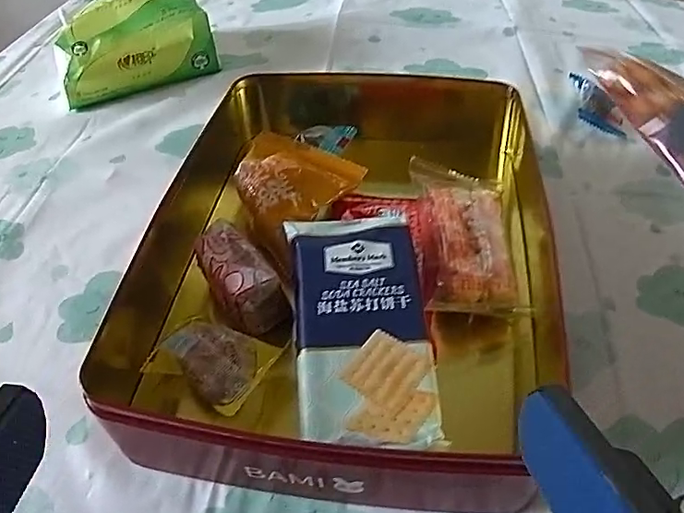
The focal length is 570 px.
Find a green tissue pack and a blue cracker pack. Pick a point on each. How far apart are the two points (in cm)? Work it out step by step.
Green tissue pack: pixel (126, 39), depth ≈ 44.0 cm
Blue cracker pack: pixel (366, 367), depth ≈ 21.9 cm
Gap across the image ≈ 26.7 cm
Depth gap = 44.0 - 21.9 = 22.1 cm
Straight-line distance = √(gap across the image² + depth gap²) = √(26.7² + 22.1²) = 34.7 cm
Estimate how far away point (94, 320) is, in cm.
28.4
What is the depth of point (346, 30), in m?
0.508
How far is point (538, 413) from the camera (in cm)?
10.0
